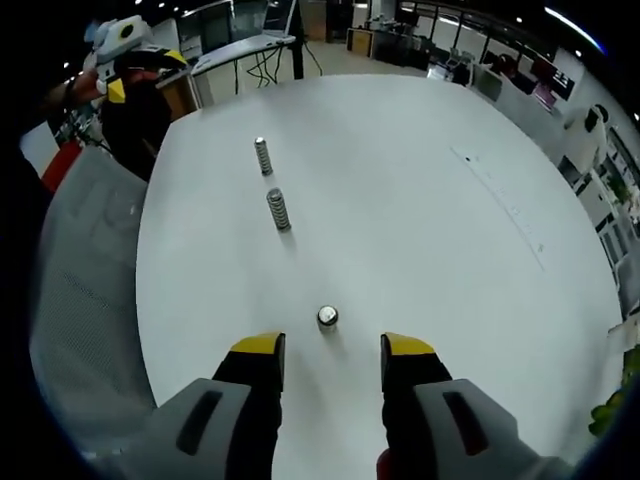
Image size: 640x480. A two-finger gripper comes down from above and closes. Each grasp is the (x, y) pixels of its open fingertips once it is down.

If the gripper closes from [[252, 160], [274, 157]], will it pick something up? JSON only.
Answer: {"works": true}

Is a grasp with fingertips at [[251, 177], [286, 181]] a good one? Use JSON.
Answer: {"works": false, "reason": "misses"}

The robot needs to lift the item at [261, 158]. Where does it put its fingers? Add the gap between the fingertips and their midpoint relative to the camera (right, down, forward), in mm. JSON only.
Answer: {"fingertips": [[252, 152], [275, 166]], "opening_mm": 53, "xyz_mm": [-85, -112, 252]}

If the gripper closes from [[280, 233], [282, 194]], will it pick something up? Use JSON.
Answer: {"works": true}

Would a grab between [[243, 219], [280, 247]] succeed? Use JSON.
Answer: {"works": false, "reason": "misses"}

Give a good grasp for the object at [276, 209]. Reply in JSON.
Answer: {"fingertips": [[259, 201], [302, 226]]}

